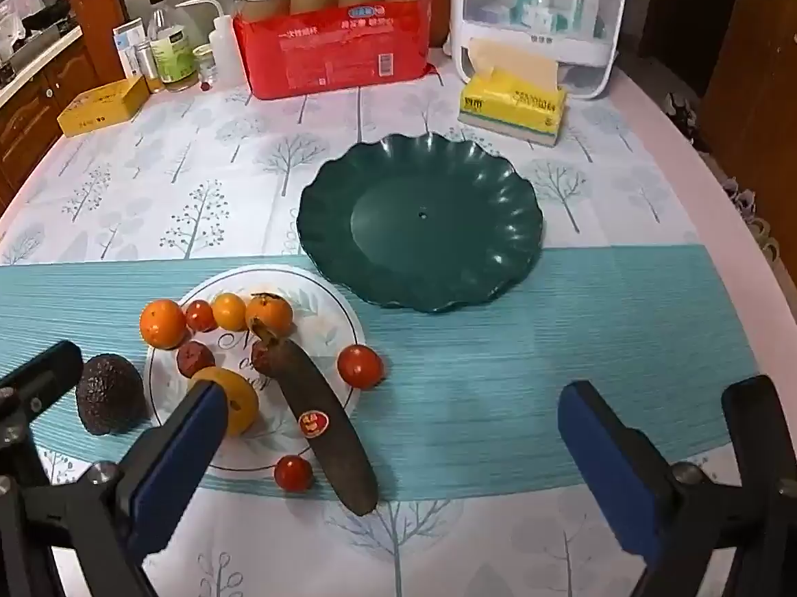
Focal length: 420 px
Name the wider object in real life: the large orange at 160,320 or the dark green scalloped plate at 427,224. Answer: The dark green scalloped plate.
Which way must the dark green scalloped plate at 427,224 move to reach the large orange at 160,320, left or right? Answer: Left.
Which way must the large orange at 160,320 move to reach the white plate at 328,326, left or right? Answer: Right.
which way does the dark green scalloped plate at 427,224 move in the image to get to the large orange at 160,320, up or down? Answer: Down.
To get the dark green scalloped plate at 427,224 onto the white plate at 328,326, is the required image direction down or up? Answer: Down.
